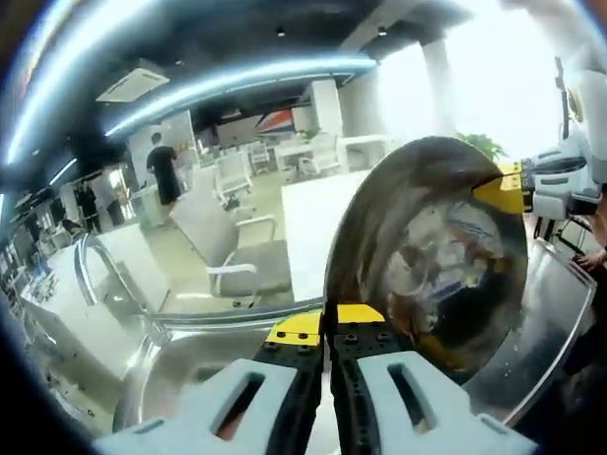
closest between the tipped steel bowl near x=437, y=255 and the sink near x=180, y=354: tipped steel bowl
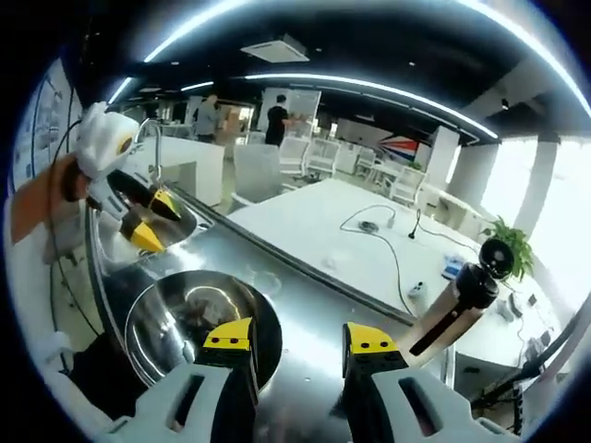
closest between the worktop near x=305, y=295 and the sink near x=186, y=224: worktop
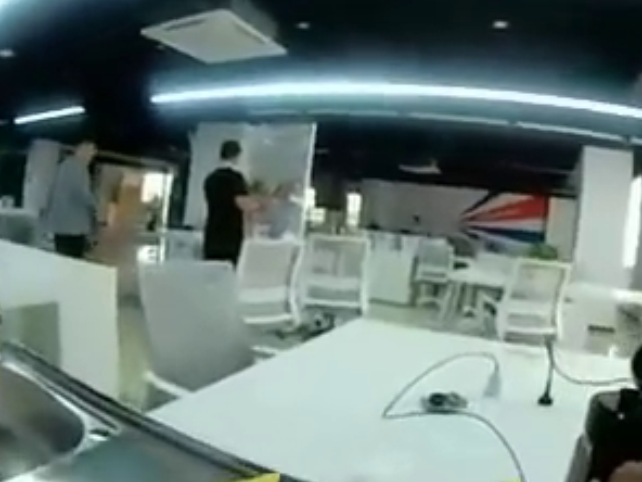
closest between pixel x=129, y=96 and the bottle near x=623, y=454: bottle near x=623, y=454
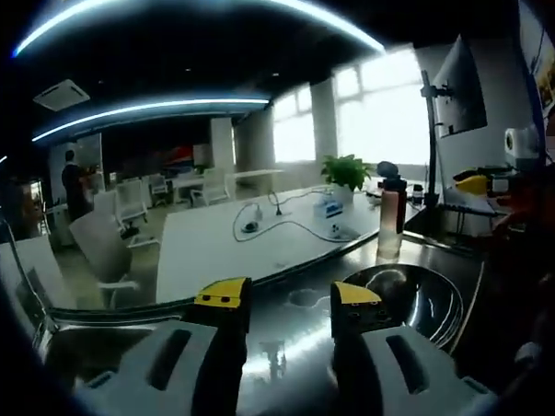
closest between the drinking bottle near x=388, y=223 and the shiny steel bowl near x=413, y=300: shiny steel bowl
